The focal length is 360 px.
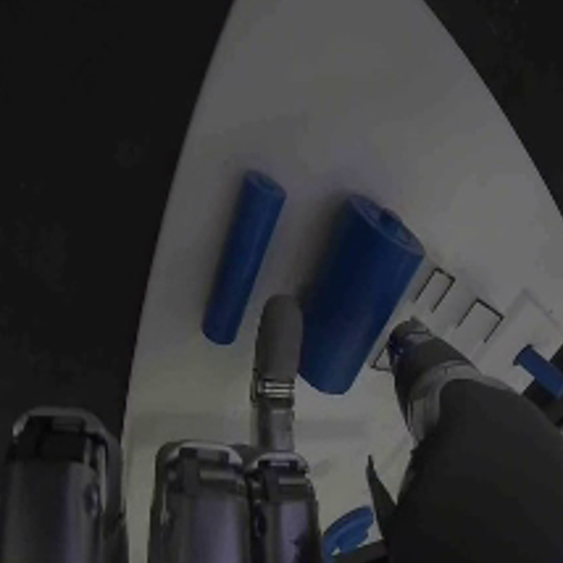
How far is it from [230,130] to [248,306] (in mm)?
55

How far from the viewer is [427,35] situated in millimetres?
108

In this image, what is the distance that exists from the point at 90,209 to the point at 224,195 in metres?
0.04

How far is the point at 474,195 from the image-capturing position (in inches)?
5.90

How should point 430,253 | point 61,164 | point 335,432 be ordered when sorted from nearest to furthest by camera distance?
point 61,164, point 430,253, point 335,432

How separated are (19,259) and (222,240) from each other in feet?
0.23

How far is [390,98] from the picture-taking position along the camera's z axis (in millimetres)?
116

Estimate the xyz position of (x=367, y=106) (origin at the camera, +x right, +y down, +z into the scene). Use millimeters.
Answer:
(27, -48, 115)

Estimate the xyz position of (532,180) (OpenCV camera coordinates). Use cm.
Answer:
(12.8, -5.1, 16.0)

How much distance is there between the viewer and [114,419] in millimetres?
146

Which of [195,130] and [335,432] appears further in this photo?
[335,432]

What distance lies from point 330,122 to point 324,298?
50 millimetres

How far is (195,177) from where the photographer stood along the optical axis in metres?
0.11

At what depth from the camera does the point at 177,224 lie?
112 mm

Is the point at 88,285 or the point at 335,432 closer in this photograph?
the point at 88,285

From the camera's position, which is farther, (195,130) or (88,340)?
(88,340)

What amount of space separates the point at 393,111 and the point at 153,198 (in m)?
0.08

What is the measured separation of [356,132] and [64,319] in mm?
114

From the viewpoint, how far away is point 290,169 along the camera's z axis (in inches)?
4.61

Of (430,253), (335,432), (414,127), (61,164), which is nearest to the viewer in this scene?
(61,164)

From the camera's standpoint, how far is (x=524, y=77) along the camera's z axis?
5.01 inches

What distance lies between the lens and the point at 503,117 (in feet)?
0.44

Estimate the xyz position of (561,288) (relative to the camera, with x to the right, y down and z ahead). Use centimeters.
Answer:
(22.5, -1.0, 23.5)
